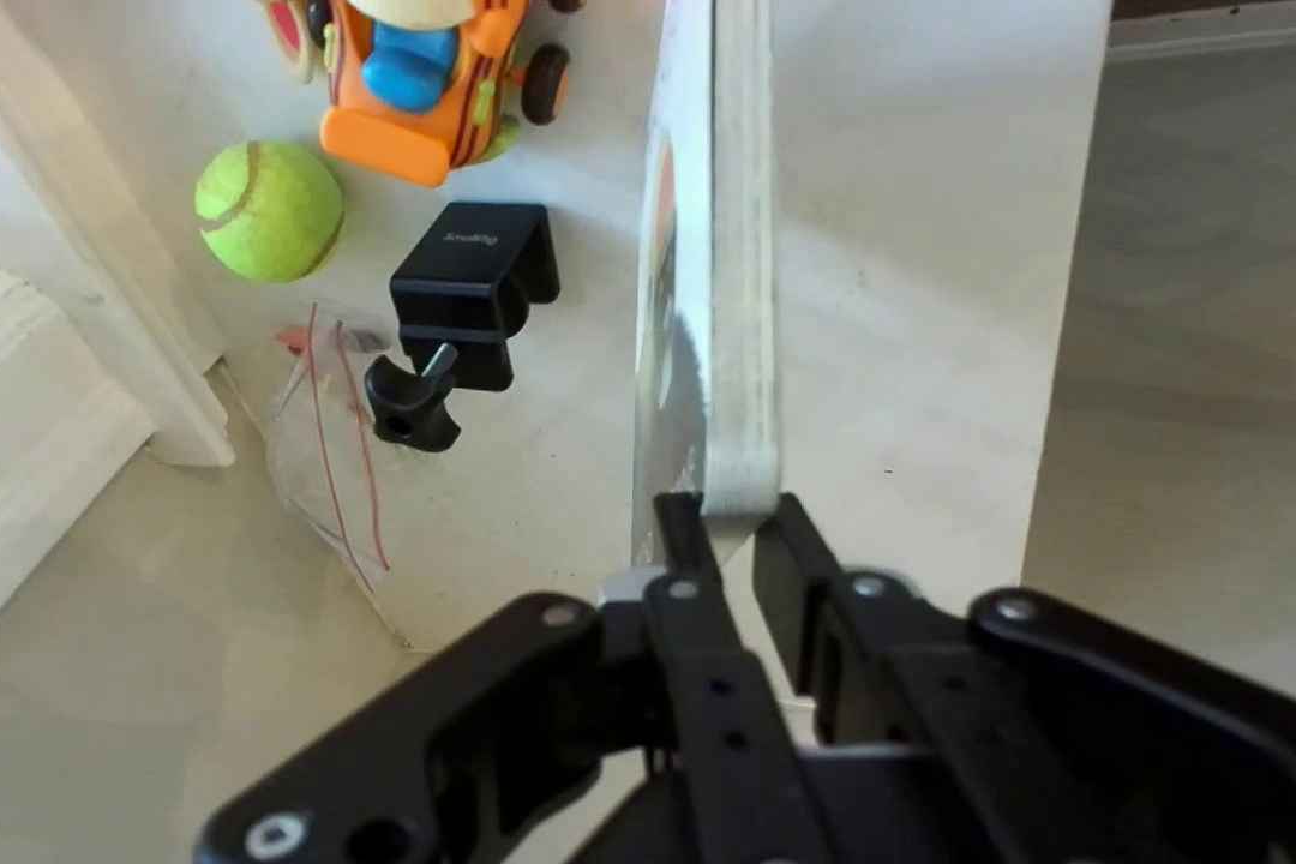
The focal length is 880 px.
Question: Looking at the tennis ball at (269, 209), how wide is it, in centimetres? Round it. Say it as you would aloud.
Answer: Seven centimetres

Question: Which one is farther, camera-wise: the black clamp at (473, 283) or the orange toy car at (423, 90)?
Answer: The black clamp

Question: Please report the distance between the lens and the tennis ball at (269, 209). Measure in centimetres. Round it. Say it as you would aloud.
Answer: Thirty-nine centimetres

